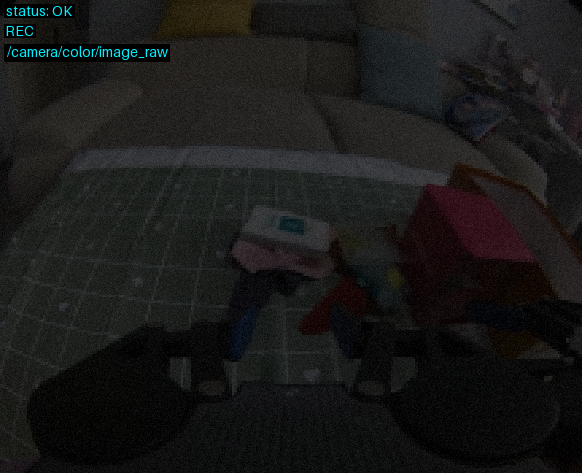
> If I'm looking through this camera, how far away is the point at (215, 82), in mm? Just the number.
980
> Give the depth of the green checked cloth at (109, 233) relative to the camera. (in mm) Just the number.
310
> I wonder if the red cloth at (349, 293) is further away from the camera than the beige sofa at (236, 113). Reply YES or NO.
NO.
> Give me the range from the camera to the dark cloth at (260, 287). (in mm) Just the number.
275
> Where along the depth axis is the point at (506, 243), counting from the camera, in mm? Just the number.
216
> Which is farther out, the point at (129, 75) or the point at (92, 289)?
point at (129, 75)
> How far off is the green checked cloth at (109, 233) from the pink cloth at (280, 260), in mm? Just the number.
240
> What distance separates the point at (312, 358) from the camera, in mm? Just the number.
235
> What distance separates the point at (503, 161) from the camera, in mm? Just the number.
826
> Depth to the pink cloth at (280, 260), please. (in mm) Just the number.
289
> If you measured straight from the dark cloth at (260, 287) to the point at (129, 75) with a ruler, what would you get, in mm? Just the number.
1231
